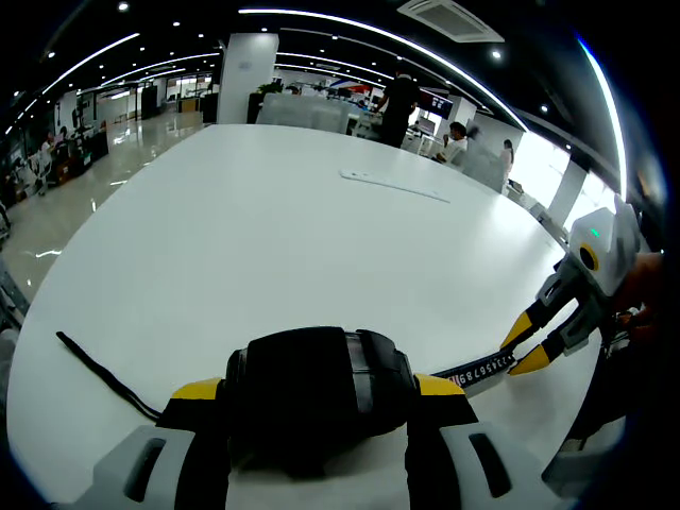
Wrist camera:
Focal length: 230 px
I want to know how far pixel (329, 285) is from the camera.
8.4 in, roughly.
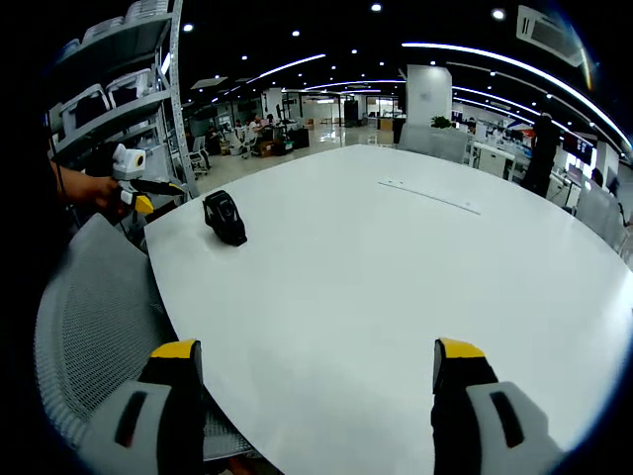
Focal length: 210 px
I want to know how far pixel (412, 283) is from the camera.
10.3 in, roughly.
